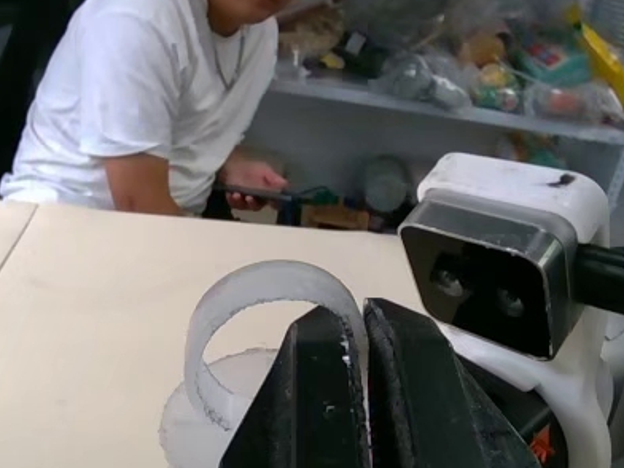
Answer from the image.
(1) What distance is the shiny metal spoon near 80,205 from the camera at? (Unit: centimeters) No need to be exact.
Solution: I can't answer that: there isn't a shiny metal spoon in the photo.
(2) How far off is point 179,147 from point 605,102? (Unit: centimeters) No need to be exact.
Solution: 110 cm
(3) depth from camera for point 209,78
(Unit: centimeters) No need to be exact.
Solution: 94 cm
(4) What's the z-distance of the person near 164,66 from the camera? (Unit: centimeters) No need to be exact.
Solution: 87 cm
